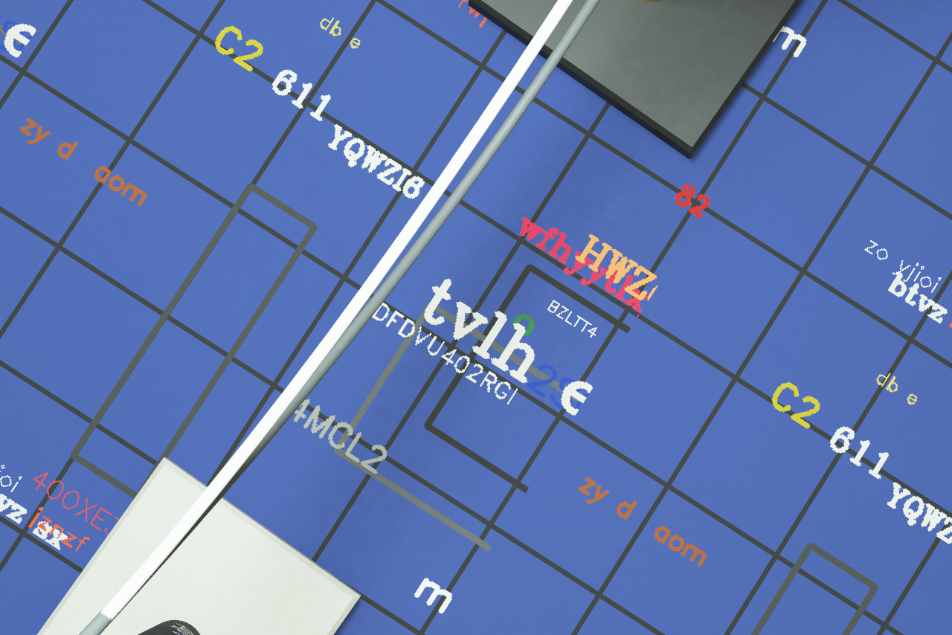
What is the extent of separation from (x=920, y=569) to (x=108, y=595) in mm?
315

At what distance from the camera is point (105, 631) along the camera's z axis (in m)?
0.830

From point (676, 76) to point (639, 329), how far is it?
0.100 metres

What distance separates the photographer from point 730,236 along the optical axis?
86.3cm

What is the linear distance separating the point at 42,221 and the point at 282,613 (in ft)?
0.593

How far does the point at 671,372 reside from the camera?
0.858m

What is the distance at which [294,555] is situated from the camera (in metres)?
0.834

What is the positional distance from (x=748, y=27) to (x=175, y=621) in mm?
318

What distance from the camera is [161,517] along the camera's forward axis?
2.735 feet

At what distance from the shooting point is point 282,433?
33.56 inches

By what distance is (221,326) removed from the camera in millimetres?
855

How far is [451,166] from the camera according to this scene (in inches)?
22.63

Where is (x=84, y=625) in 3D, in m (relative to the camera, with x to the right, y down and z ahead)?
(-0.149, 0.117, 0.830)

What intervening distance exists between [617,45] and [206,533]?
0.810 ft

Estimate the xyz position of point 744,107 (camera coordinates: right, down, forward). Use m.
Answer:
(0.107, -0.083, 0.868)

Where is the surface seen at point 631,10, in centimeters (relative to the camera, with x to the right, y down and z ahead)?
(6.1, -12.0, 85.4)

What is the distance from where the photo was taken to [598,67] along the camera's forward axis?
2.796ft

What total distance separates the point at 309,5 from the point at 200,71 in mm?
51
